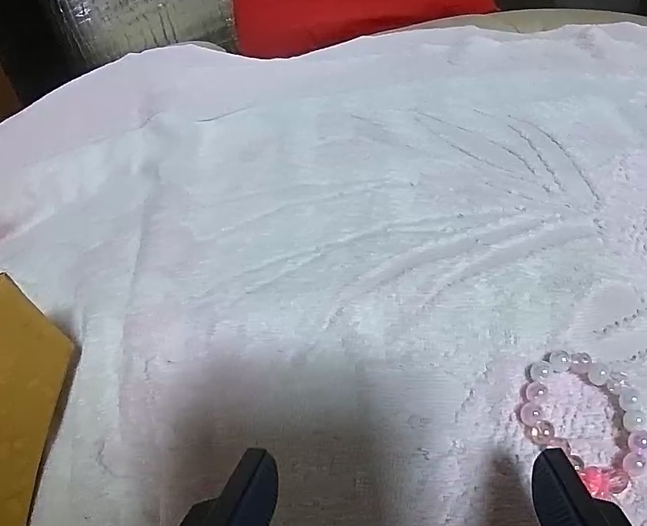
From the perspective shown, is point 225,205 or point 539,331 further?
point 225,205

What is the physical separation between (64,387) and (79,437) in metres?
0.039

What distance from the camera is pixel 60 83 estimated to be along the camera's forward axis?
0.864 meters

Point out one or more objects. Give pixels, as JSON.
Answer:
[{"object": "pink bracelet", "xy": [585, 418]}]

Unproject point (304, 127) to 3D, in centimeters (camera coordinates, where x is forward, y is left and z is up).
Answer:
(34.4, 1.6, 10.1)

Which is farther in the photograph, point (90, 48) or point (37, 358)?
point (90, 48)

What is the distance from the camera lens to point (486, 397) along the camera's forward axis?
14.5cm

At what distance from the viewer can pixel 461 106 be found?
30.1cm

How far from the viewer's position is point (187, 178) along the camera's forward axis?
34.5 centimetres

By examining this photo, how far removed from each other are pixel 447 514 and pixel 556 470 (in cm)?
4.4

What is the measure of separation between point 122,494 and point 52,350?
0.094 meters

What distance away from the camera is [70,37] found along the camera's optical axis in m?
0.848

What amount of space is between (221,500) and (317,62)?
18.36 inches

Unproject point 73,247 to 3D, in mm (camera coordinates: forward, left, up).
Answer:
(346, 204, 19)

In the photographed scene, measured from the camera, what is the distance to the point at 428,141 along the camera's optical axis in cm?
27.5

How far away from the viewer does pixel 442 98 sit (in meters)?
0.318

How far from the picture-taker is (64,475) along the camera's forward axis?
18.2 centimetres
